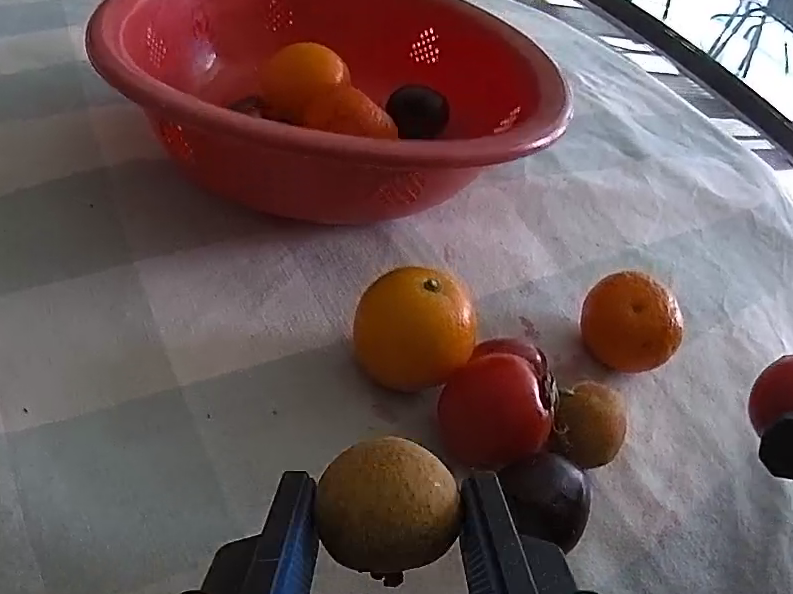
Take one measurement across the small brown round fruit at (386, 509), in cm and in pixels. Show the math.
Real size ≈ 2.5 cm
Edges: (360, 443), (411, 568)
Size in pixels = √((411 - 360)² + (568 - 443)²) = 135 px
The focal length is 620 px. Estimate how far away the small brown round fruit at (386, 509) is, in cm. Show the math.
Depth = focal length · real size / size in pixels = 620 · 2.5 / 135 = 11.5 cm
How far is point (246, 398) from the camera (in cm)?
17.8
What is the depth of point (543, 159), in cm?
30.5
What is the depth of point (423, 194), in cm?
21.3
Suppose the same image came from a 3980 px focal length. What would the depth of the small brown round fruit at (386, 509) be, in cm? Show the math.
Depth = focal length · real size / size in pixels = 3980 · 2.5 / 135 = 73.7 cm
